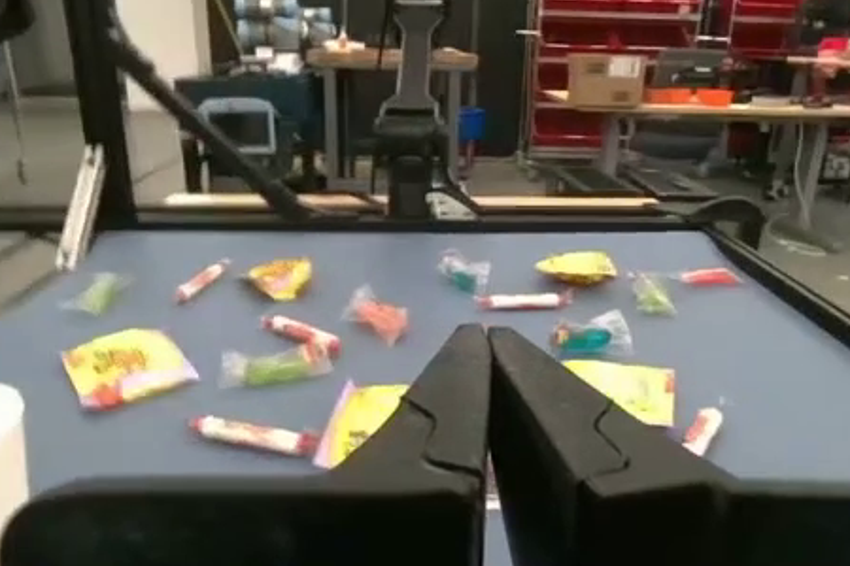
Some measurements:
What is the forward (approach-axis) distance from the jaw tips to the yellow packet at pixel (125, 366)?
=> 28.1 cm.
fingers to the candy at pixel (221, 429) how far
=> 31.5 cm.
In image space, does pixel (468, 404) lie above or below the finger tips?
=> Below.
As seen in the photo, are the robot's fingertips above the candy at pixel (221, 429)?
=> Yes.
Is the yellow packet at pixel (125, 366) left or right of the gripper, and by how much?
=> Left by 22.9 cm.
